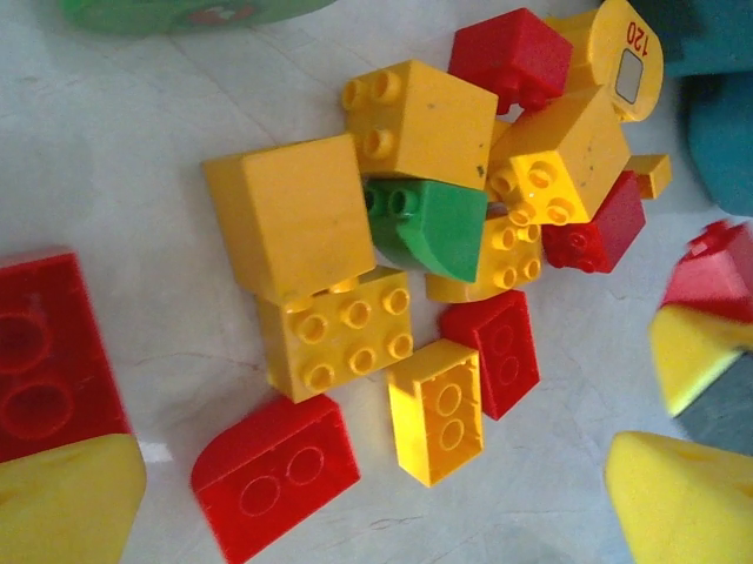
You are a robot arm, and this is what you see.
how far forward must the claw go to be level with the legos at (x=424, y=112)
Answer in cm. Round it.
approx. 7 cm

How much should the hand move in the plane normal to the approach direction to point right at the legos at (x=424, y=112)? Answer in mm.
right: 15 mm, then up: 58 mm

